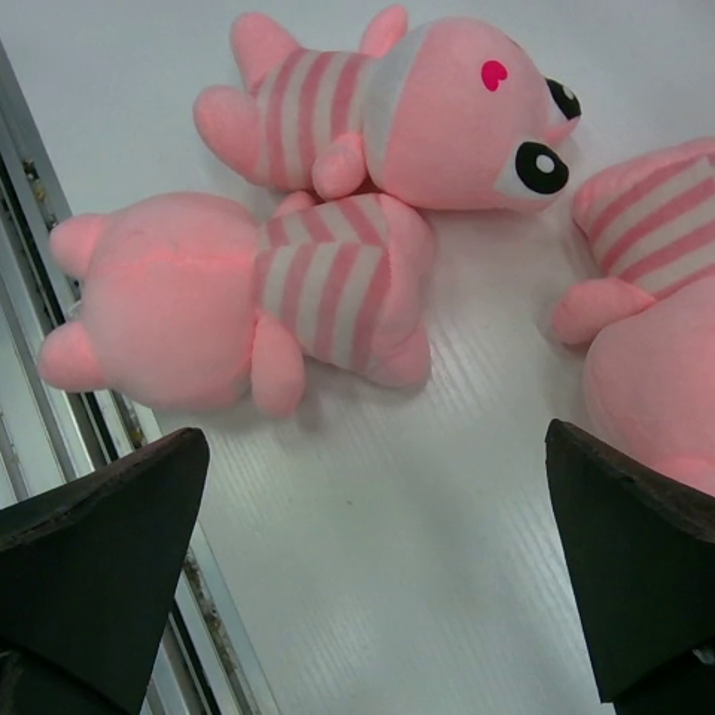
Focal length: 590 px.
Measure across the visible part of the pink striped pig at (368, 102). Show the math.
True size ≈ 19.7 cm
Opposite edges: (207, 88), (576, 122)
Size in the image = √((576 − 207)² + (122 − 88)²) = 371 px
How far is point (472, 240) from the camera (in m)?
0.343
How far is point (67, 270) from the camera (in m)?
0.297
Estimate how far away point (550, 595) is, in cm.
29.3
